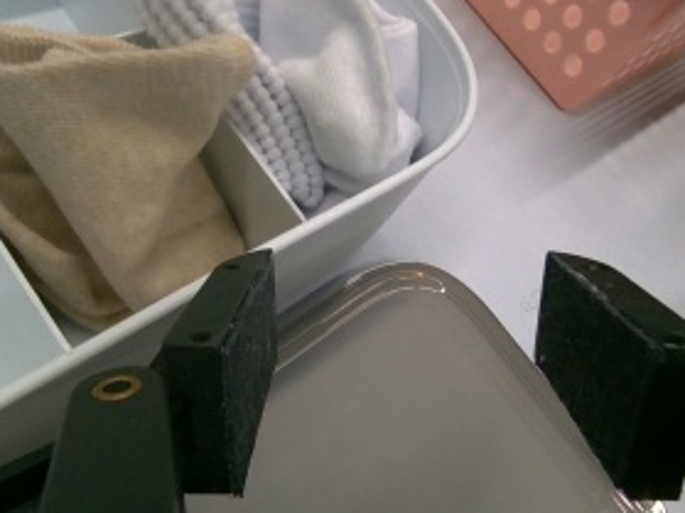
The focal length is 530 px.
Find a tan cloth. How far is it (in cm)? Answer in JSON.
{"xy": [87, 111], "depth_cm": 10.9}
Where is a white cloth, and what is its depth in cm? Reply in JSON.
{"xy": [340, 45], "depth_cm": 12.8}
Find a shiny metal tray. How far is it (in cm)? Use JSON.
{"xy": [425, 474], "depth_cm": 17.4}
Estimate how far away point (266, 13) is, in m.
0.14
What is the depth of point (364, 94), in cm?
12.6
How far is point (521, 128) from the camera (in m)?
0.26
